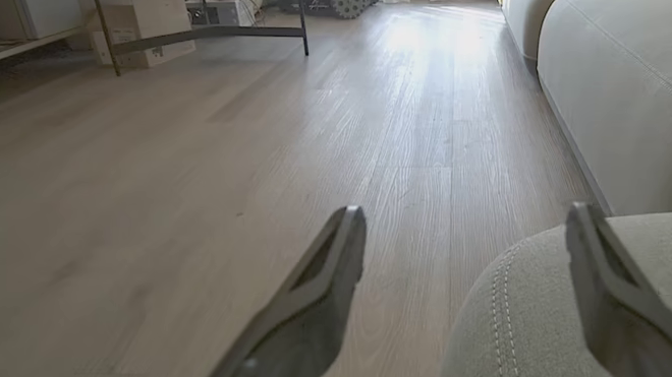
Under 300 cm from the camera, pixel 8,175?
yes
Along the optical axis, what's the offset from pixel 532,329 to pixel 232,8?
257 cm
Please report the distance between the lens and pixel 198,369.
77 cm
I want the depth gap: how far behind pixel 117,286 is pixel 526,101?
59 cm
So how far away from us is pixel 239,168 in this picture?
136 cm
